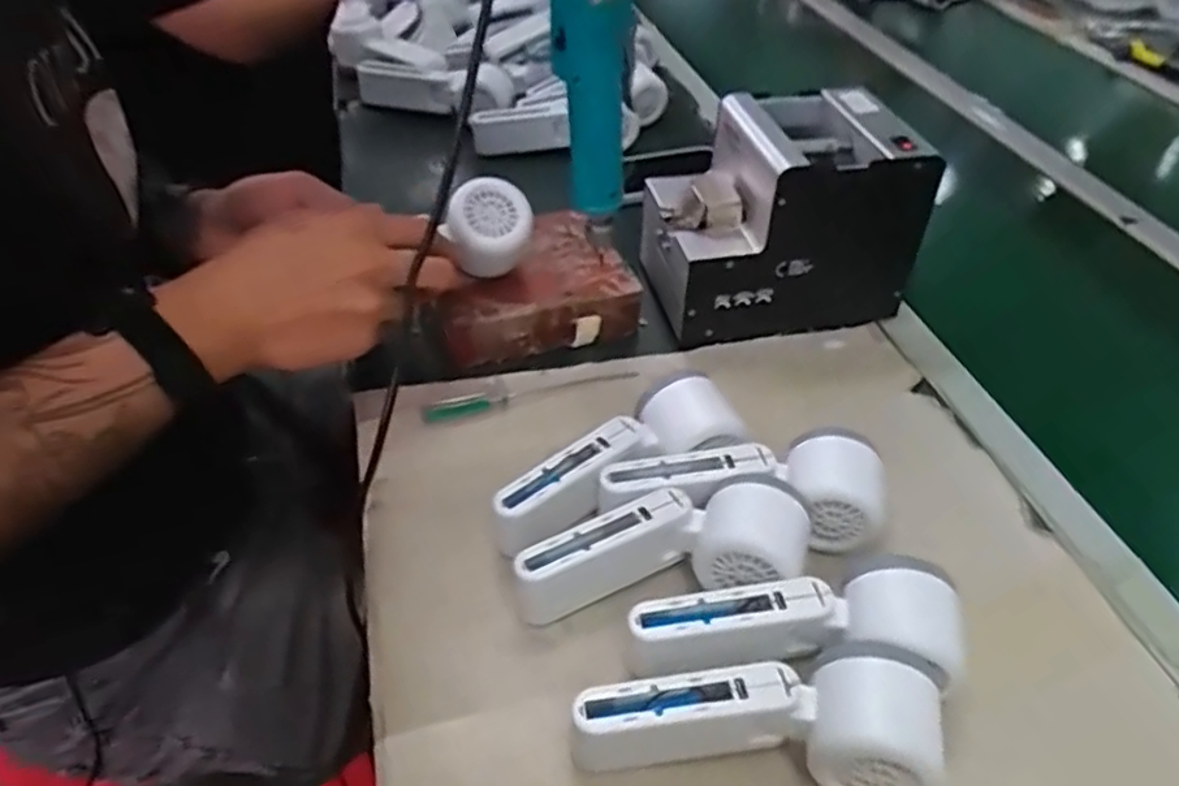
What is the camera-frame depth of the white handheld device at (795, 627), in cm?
40.7
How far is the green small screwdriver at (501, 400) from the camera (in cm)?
55.5
